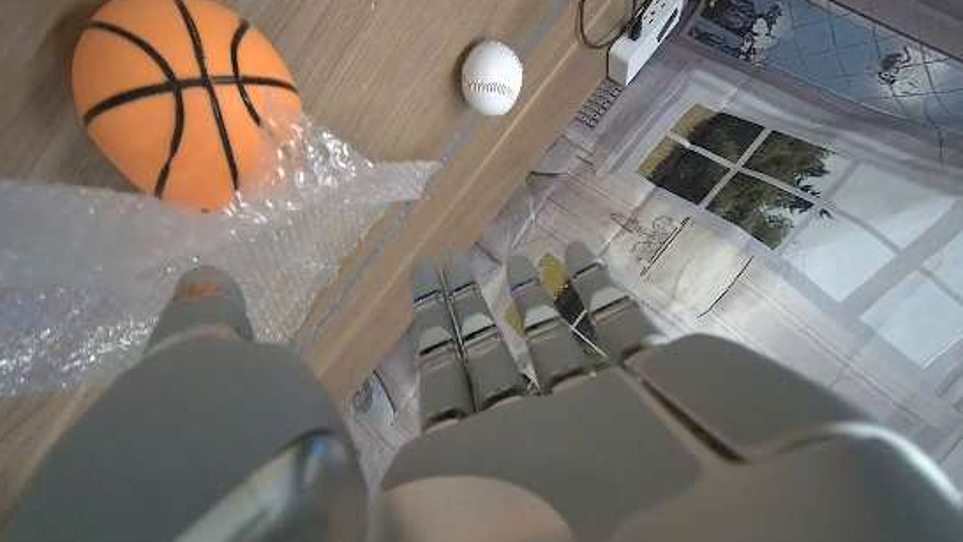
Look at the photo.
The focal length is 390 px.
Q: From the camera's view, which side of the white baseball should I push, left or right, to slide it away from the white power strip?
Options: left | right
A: right
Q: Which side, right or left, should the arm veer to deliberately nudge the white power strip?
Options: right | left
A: right
